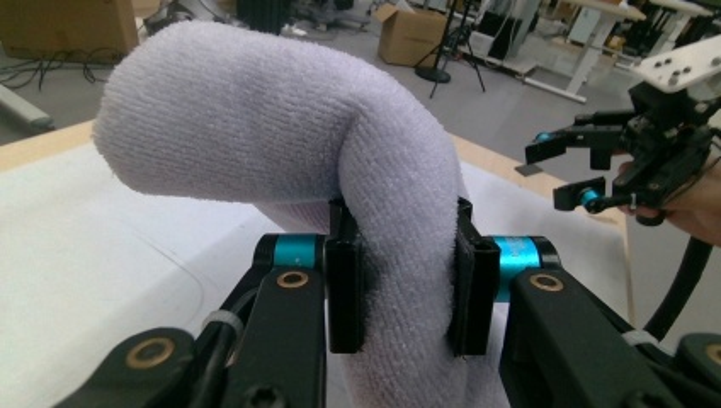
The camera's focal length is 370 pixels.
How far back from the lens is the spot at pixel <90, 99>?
1.6 m

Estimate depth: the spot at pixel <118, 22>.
1.8 m

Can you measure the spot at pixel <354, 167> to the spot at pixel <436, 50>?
2.9 m

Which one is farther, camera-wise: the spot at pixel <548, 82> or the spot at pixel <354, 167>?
the spot at pixel <548, 82>

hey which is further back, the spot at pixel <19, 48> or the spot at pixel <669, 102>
the spot at pixel <19, 48>

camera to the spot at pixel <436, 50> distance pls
2.7 m

